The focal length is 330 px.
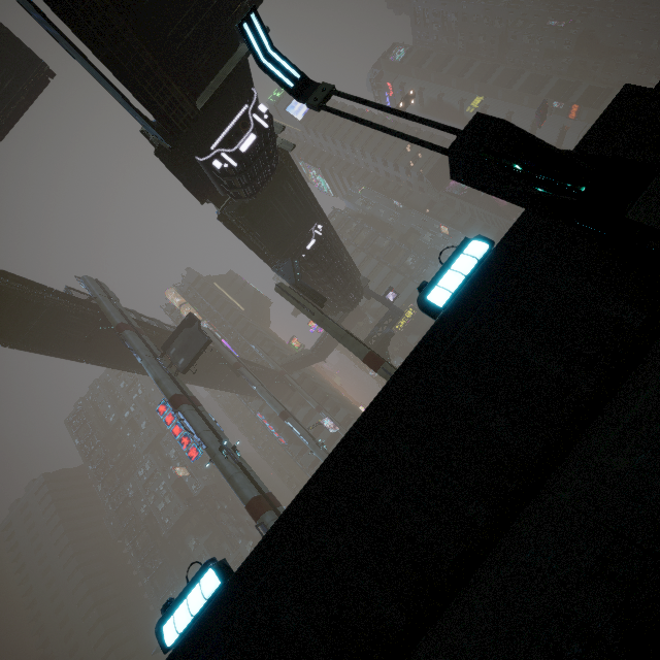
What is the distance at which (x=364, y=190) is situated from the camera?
72688mm

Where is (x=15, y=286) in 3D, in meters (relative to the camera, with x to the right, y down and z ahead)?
(-22.79, -3.18, 23.95)

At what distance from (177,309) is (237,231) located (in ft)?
209

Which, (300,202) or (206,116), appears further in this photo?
(300,202)

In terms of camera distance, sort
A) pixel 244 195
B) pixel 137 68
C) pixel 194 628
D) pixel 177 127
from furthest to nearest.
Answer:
1. pixel 244 195
2. pixel 177 127
3. pixel 137 68
4. pixel 194 628

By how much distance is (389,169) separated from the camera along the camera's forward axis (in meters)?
69.6

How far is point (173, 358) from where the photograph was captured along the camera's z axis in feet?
82.9

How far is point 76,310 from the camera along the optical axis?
27625 millimetres

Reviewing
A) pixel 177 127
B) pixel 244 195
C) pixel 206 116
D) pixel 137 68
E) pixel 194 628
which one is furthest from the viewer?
pixel 244 195

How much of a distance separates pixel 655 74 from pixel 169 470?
5067 inches

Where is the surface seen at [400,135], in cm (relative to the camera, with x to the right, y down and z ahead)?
(100, -275, 468)

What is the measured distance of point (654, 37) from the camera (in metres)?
63.4

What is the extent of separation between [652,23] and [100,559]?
16067cm

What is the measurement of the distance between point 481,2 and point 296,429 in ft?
348

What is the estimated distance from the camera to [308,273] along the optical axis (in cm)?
2614

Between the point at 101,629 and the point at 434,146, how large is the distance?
9883 centimetres

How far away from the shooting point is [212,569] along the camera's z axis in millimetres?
4555

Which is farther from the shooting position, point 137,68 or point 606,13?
point 606,13

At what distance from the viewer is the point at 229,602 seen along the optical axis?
14.2 ft

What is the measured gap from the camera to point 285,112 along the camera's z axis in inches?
3140

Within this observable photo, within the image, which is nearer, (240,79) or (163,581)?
(240,79)

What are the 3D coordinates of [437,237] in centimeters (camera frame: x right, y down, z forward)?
(2069, -1772, 6334)

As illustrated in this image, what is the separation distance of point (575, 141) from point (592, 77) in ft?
73.2
